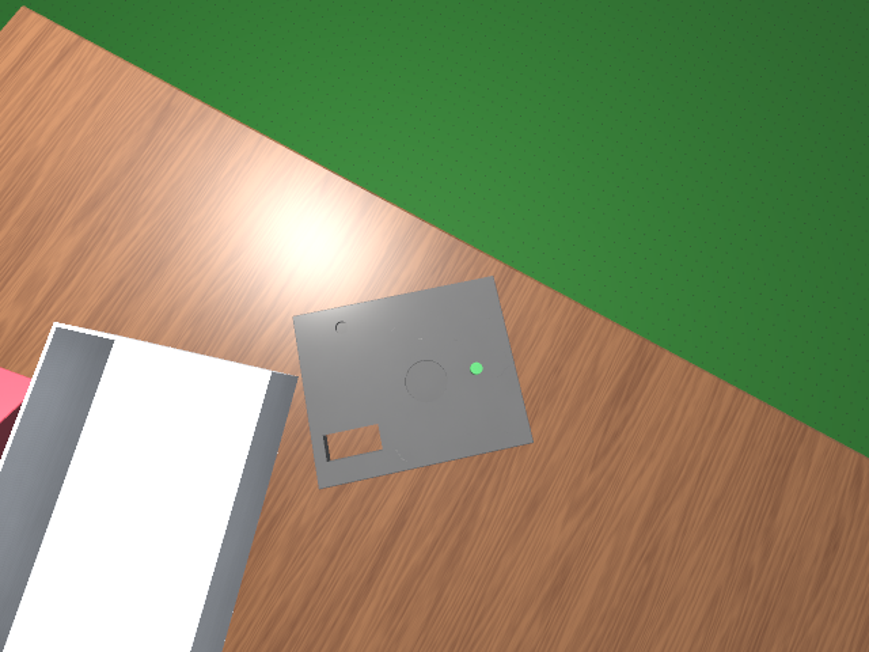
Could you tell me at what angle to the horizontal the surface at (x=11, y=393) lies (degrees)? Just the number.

30

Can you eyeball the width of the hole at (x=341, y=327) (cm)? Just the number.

0.8

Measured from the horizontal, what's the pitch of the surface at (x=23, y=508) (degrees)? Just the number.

90

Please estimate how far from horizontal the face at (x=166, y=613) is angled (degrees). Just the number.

0

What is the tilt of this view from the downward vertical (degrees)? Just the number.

10

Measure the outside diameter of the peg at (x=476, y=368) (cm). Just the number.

0.7

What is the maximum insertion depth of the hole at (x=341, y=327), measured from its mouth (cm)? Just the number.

0.3

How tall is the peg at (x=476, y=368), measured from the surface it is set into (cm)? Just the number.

0.7

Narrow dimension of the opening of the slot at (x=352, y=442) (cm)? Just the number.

1.6

